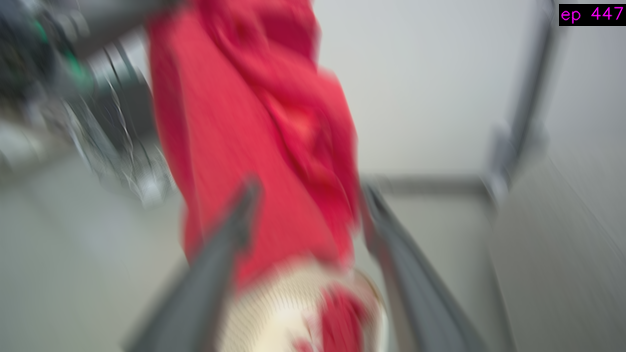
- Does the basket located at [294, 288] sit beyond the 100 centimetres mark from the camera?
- No.
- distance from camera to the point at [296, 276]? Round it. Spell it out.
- Fifty-two centimetres.
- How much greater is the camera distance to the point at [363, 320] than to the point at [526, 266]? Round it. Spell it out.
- Twelve centimetres.
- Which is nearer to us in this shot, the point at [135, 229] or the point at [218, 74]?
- The point at [218, 74].
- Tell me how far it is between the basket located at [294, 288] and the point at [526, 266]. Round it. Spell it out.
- Forty-three centimetres.
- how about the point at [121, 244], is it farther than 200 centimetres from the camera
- No.
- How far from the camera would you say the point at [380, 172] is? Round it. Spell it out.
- Eighty centimetres.
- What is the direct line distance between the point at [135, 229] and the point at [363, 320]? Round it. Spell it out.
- Ninety-six centimetres.
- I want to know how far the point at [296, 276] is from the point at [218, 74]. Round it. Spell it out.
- Forty-eight centimetres.
